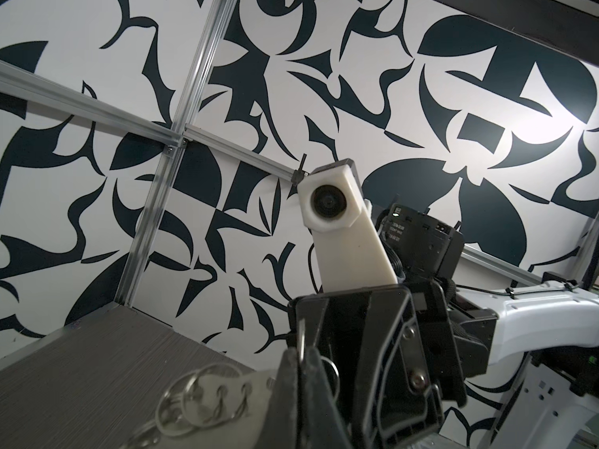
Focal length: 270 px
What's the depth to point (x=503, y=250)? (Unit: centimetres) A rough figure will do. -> 65
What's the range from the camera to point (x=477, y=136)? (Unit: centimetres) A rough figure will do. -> 63
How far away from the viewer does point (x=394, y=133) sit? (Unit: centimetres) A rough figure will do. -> 64
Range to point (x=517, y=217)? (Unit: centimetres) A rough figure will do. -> 64
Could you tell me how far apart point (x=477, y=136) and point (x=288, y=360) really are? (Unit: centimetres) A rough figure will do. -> 74
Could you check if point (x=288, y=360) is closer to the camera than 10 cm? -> yes
